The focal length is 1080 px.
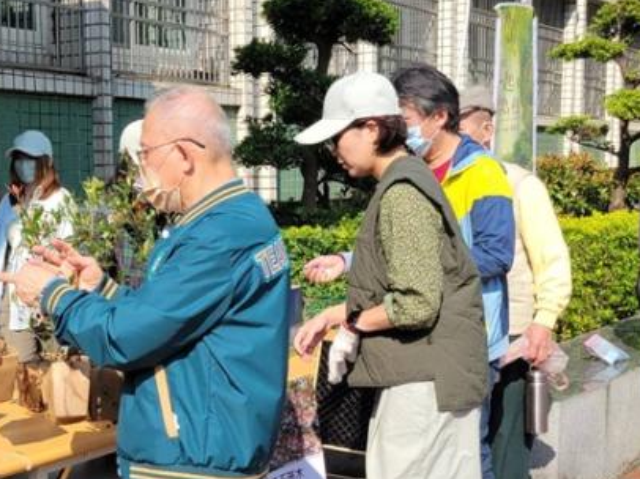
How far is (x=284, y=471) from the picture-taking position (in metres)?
4.05

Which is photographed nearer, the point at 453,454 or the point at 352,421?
the point at 453,454

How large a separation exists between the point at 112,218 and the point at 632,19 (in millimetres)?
12105

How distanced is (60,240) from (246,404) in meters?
0.77

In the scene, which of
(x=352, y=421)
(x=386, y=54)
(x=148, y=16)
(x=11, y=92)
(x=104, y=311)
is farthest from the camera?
(x=386, y=54)

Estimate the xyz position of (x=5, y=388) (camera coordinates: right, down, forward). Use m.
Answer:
(-1.07, 0.50, 3.55)

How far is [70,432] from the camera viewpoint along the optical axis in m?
3.28

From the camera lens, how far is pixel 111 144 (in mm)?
9770

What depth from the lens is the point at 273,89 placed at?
9.93 metres

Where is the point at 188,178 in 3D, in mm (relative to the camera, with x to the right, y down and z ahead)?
(-333, -152, 2708)

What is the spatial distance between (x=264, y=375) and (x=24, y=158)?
102 inches

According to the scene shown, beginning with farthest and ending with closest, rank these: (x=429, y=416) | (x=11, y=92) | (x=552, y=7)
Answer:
1. (x=552, y=7)
2. (x=11, y=92)
3. (x=429, y=416)

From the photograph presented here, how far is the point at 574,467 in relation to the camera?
18.6 feet

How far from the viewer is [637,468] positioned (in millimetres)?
6454

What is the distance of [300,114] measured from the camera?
383 inches

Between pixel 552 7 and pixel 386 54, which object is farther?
pixel 552 7

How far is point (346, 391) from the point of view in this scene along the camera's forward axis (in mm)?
4466

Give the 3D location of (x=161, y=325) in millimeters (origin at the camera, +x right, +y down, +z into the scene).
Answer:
(-370, 200, 2487)

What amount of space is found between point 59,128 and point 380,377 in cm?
663

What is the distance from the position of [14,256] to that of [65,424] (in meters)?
1.29

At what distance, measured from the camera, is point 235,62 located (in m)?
9.83

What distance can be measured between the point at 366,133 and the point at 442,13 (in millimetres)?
13484

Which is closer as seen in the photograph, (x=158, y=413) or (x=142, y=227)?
(x=158, y=413)
